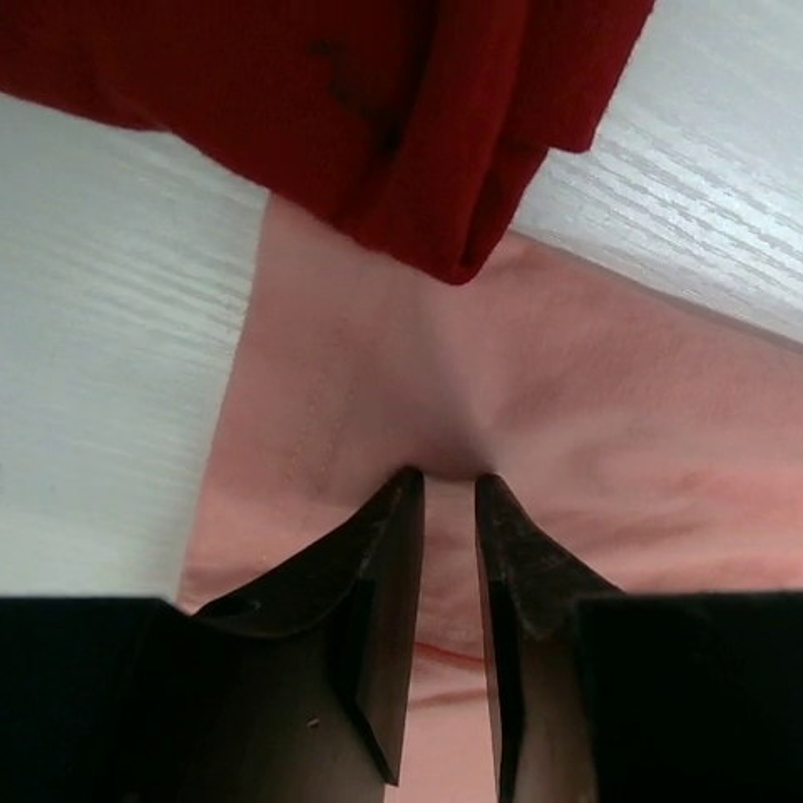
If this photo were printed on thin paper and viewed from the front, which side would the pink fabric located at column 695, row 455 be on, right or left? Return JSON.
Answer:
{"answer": "right"}
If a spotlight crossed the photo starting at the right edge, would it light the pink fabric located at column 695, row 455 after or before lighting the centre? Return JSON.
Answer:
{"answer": "before"}
